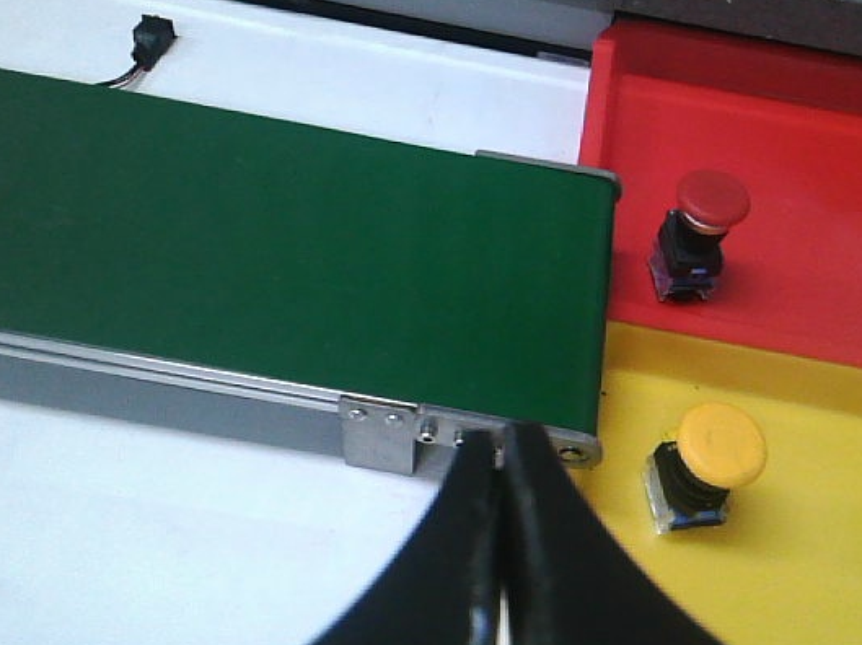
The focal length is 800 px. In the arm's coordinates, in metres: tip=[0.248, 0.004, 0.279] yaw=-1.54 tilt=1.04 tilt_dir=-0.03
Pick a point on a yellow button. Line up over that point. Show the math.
Yellow button: at (704, 466)
Going straight down, the gripper lands: below the picture
Gap right in the picture ≈ 0.096 m
Gap up in the picture ≈ 0.095 m
Picture right, in the arm's axes = (cos(yaw), sin(yaw)) = (cos(-1.54), sin(-1.54)) = (0.031, -1.000)
Picture up, in the arm's axes = (-sin(yaw), cos(yaw)) = (1.000, 0.031)
Move = gap right × picture right + gap up × picture up = 0.096 × (0.031, -1.000) + 0.095 × (1.000, 0.031) = (0.098, -0.093) m
New position = tip + move = (0.248, 0.004) + (0.098, -0.093) = (0.346, -0.089) m
Distance to move = √(0.098² + (-0.093)²) = 0.135 m
Lined up to begin with (within 0.02 m)? 0.135 ≥ 0.02, so no
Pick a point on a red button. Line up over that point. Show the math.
Red button: at (701, 233)
Going straight down, the gripper lands: below the picture
Gap right in the picture ≈ 0.118 m
Gap up in the picture ≈ 0.226 m
Picture right, in the arm's axes = (cos(yaw), sin(yaw)) = (cos(-1.54), sin(-1.54)) = (0.031, -1.000)
Picture up, in the arm's axes = (-sin(yaw), cos(yaw)) = (1.000, 0.031)
Move = gap right × picture right + gap up × picture up = 0.118 × (0.031, -1.000) + 0.226 × (1.000, 0.031) = (0.230, -0.111) m
New position = tip + move = (0.248, 0.004) + (0.230, -0.111) = (0.478, -0.107) m
Distance to move = √(0.230² + (-0.111)²) = 0.255 m
Lined up to begin with (within 0.02 m)? 0.255 ≥ 0.02, so no
